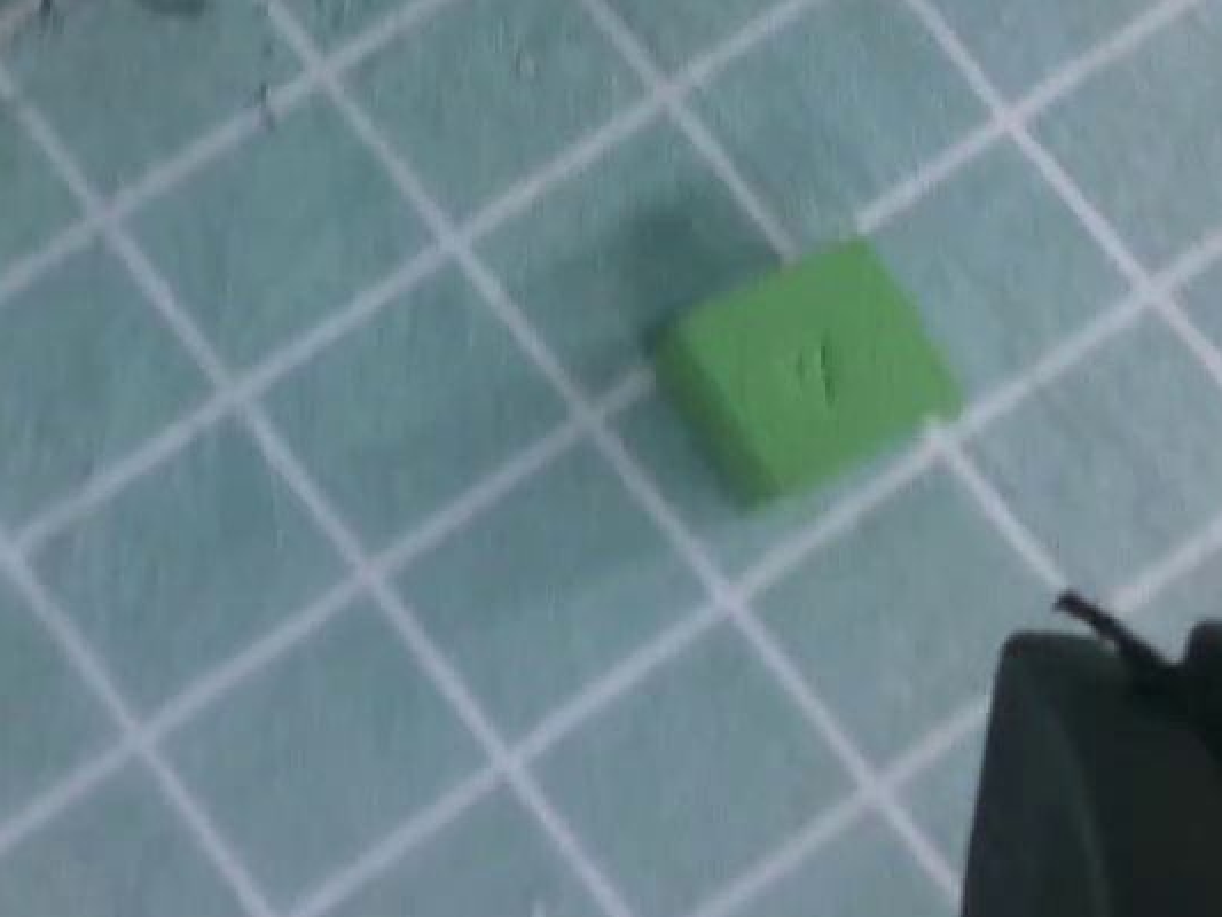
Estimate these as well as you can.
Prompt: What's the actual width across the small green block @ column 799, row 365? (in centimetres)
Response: 4.2 cm

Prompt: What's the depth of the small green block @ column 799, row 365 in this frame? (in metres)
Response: 0.337 m

